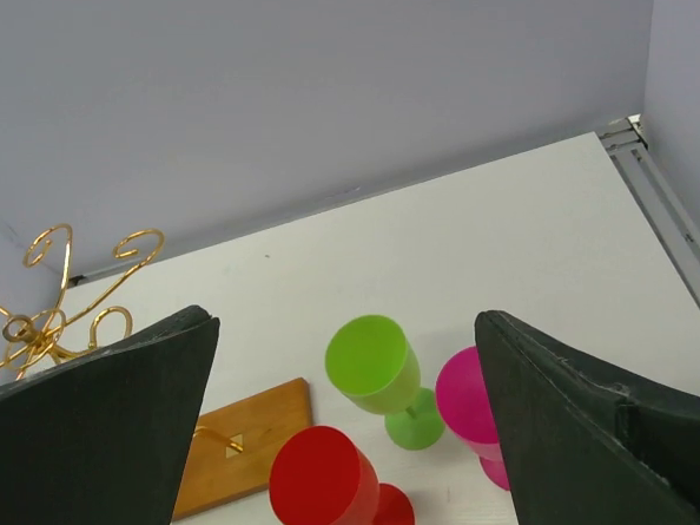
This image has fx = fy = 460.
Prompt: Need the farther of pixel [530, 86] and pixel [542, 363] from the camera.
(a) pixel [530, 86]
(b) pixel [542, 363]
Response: a

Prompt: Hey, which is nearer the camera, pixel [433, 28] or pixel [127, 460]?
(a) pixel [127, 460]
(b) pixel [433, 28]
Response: a

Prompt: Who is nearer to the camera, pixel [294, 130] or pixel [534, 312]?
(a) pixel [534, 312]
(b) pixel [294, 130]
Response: a

